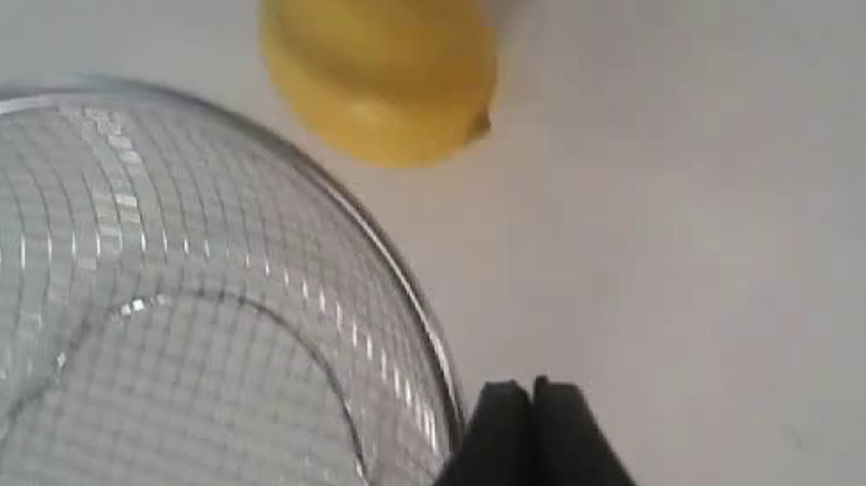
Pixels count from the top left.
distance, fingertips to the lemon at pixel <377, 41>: 11.9 cm.
